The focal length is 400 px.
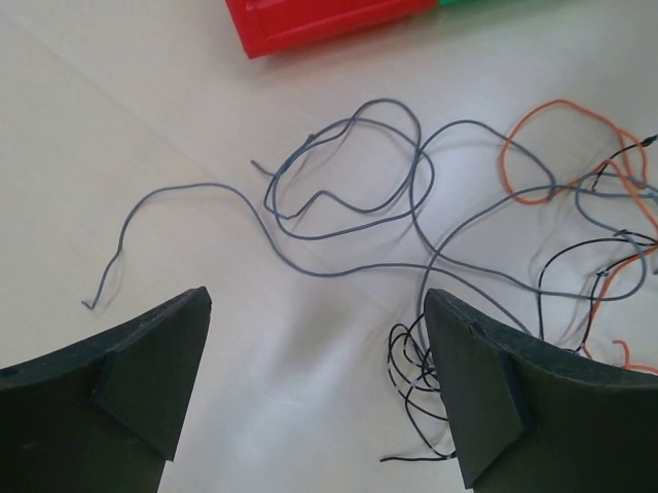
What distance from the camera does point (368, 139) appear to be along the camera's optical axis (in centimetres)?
25.8

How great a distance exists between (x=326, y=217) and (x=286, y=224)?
0.03m

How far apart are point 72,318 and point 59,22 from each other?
220 millimetres

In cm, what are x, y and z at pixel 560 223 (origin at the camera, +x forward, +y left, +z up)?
(23.8, -13.6, 1.7)

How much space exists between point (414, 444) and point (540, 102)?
221 mm

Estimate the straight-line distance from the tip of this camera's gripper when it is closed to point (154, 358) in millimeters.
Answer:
61

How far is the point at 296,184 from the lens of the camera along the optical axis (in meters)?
0.26

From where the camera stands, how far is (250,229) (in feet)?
0.85

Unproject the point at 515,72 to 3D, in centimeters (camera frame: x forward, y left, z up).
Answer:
(25.2, -11.6, 11.4)

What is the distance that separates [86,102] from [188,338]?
24.4 centimetres

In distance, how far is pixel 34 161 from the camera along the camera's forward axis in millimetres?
285

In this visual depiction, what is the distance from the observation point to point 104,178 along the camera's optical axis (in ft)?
0.91

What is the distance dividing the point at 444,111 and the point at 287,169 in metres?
0.11

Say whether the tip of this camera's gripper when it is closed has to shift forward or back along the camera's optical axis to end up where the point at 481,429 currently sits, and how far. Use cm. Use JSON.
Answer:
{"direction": "back", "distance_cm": 5.3}

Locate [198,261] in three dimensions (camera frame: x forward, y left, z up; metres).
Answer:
(0.262, 0.087, -0.006)

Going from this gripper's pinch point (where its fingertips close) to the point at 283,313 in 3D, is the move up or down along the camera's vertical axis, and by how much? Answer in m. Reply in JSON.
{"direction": "down", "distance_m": 0.022}

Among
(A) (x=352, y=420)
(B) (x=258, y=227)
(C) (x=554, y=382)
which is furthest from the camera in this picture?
(B) (x=258, y=227)

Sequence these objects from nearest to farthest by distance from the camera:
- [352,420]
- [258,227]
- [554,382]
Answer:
[554,382] < [352,420] < [258,227]

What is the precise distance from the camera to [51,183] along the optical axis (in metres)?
0.28

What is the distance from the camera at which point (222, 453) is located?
245mm

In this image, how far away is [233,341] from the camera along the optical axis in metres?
0.25

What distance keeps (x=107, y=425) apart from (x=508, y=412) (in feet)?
0.27

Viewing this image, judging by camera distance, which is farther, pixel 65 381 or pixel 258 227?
pixel 258 227

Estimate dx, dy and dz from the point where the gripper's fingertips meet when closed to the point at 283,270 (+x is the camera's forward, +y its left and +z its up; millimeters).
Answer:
(105, 25, 5)

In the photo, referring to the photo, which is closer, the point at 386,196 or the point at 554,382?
the point at 554,382

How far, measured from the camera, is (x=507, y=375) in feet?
0.27

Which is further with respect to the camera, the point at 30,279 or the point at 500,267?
the point at 30,279
